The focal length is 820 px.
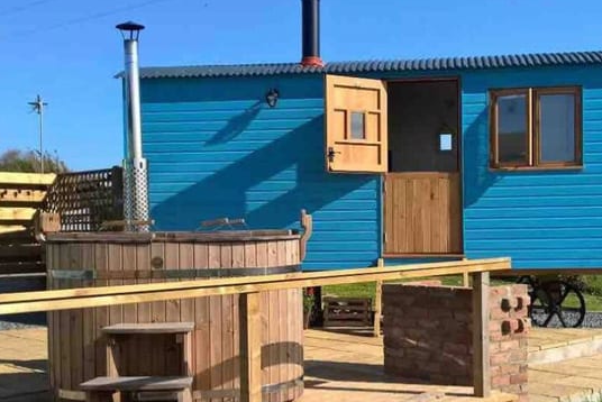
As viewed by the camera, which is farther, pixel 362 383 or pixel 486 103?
pixel 486 103

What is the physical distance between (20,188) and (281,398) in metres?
7.22

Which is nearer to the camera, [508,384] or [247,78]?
[508,384]

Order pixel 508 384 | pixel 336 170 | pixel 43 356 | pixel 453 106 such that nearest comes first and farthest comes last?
1. pixel 508 384
2. pixel 43 356
3. pixel 336 170
4. pixel 453 106

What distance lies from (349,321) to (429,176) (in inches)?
74.9

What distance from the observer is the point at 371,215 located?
364 inches

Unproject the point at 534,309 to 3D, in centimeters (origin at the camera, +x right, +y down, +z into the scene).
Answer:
(294, 137, 1039)

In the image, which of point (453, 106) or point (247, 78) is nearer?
point (247, 78)

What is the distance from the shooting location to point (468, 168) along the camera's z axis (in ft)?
30.3

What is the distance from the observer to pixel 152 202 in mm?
9563

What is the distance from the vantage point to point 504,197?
917 centimetres

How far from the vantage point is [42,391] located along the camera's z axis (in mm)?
5426

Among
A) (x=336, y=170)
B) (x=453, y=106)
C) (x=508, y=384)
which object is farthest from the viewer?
(x=453, y=106)

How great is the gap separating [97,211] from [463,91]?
4708 millimetres

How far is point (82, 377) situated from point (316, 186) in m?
5.14

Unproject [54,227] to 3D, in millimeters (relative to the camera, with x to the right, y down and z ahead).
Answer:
(-2288, 245, 7604)

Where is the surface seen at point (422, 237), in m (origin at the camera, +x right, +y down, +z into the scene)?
(1.38, 0.41, 9.35)

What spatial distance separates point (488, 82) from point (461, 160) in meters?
0.90

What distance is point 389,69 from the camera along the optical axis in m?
9.26

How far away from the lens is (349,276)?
14.3 feet

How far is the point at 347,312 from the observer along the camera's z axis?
882 cm

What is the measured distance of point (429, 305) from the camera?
5766mm

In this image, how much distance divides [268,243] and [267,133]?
4.79 metres
